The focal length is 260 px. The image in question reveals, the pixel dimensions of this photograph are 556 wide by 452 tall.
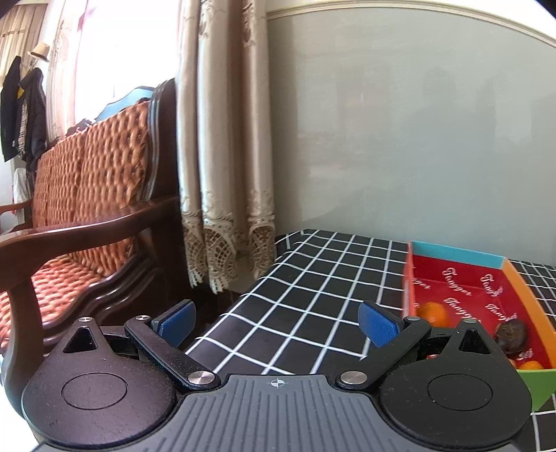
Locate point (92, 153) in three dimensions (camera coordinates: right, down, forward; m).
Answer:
(-0.652, -0.307, 0.709)

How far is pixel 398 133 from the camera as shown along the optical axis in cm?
46.5

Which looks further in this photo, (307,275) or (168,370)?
(307,275)

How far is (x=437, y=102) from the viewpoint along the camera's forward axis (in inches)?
15.82

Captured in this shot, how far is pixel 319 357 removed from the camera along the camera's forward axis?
226 millimetres

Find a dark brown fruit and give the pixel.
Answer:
(510, 333)

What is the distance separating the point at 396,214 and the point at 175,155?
54.6 cm

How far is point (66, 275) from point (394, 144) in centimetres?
102.3

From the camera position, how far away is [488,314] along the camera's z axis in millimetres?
248

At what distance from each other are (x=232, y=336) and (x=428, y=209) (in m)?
0.46

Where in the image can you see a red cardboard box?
(528, 302)

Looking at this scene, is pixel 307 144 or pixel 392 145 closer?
pixel 392 145

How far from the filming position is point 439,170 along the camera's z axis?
449mm

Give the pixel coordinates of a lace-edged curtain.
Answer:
(222, 174)

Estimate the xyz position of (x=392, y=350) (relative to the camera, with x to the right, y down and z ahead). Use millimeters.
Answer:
(36, 35, 71)

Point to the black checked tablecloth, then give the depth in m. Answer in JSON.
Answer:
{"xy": [312, 278], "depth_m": 0.368}

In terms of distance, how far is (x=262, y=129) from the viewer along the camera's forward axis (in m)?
0.52

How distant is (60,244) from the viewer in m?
0.34

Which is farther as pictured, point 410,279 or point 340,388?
point 410,279

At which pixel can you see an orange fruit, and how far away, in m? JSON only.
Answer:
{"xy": [432, 312], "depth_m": 0.212}

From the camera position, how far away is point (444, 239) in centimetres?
48.3
